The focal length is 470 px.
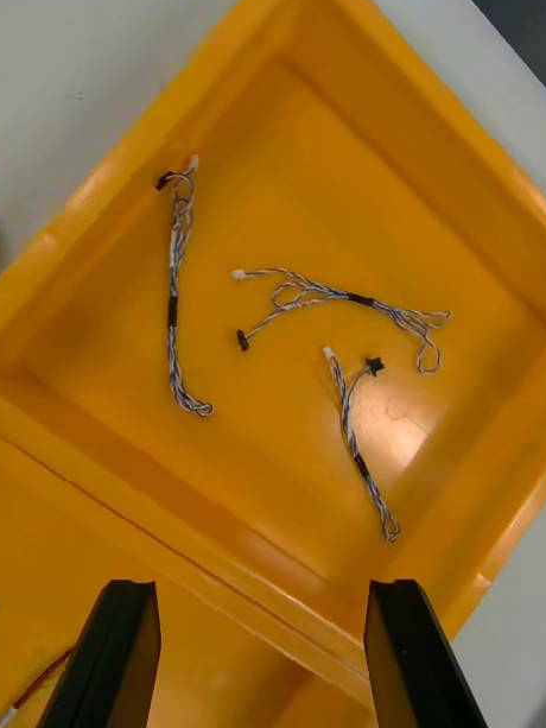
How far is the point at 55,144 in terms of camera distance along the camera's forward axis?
282 mm

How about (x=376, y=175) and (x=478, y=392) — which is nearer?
(x=376, y=175)

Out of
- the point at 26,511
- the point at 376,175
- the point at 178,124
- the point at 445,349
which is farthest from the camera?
the point at 445,349

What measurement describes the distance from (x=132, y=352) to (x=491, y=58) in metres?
0.348

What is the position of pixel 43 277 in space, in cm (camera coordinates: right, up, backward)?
(-11.2, 4.2, -22.6)

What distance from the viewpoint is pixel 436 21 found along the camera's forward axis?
344 millimetres

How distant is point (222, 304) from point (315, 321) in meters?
0.066

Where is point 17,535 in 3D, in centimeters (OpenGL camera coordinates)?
(-16.1, -10.7, -28.8)

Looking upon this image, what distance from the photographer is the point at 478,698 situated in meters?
0.396

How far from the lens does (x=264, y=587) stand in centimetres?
26.6

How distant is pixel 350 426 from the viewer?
1.115 feet

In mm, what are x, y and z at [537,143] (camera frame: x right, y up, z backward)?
(211, 176, -375)

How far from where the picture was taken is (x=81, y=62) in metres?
0.283

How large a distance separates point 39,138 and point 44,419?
17.2 cm

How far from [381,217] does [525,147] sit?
0.466ft

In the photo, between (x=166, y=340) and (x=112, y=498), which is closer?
(x=112, y=498)

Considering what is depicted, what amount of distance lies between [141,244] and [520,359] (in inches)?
11.94

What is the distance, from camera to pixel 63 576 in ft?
0.973

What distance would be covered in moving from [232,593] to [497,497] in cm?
19.7

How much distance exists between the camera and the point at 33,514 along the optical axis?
0.951 feet

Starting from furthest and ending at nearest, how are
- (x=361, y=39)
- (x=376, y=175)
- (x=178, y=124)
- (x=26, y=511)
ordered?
(x=376, y=175), (x=26, y=511), (x=361, y=39), (x=178, y=124)

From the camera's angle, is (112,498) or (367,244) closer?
(112,498)

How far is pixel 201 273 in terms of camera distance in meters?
0.308
